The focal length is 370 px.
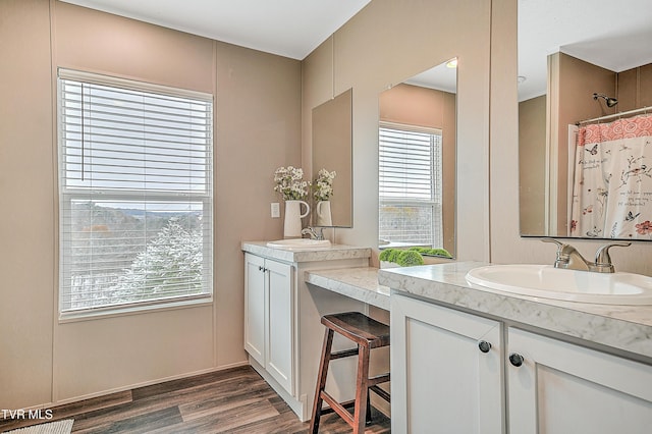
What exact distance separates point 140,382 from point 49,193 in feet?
4.47

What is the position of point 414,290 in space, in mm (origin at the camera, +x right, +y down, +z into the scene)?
(287, 241, 1211)

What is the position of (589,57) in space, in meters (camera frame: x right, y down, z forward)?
(0.93, -0.56, 1.31)

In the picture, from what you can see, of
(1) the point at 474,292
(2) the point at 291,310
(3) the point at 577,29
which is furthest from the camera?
(2) the point at 291,310

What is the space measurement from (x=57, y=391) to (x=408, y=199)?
2.42m

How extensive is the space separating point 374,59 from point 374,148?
1.79ft

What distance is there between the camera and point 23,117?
7.24ft

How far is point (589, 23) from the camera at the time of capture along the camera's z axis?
131 centimetres

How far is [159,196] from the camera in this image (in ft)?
8.52

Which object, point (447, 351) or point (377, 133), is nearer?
point (447, 351)

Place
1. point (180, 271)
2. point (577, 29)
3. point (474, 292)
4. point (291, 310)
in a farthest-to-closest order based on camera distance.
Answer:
point (180, 271) → point (291, 310) → point (577, 29) → point (474, 292)

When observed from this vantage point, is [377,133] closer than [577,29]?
No

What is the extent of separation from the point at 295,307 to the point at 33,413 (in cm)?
169

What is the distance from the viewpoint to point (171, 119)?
104 inches

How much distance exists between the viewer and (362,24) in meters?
2.40

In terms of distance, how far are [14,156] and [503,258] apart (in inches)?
106

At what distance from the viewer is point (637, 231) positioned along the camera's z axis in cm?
118

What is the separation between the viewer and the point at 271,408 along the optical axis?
7.38ft

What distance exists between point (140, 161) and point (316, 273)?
148 cm

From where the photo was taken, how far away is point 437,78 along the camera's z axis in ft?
6.10

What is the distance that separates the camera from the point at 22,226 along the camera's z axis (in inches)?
86.7

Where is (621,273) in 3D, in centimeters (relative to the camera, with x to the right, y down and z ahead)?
(89, 17, 112)
